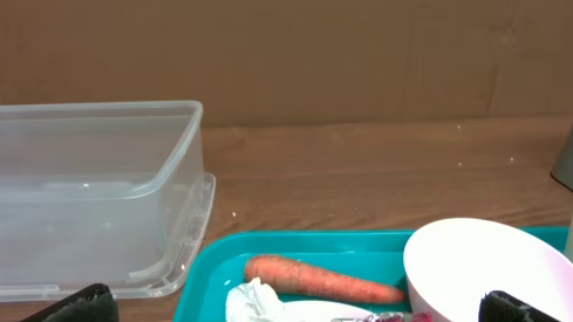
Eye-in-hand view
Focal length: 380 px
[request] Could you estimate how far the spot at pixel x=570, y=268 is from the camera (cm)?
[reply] about 25.6 centimetres
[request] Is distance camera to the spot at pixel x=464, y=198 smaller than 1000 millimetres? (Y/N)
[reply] Y
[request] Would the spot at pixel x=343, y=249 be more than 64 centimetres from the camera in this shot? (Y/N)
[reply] N
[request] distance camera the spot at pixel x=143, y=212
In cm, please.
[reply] about 27.7 centimetres
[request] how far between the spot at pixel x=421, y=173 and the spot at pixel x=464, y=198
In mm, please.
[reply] about 65 millimetres
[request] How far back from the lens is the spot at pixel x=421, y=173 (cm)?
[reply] about 47.1 centimetres
